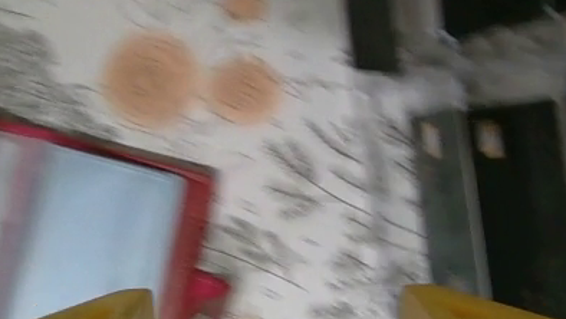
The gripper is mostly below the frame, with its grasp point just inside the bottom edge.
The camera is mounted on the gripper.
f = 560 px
How far do the arm's fingertips sit from the dark glossy card at pixel (517,150)? -> The fingertips are 11.0 cm from the dark glossy card at pixel (517,150).
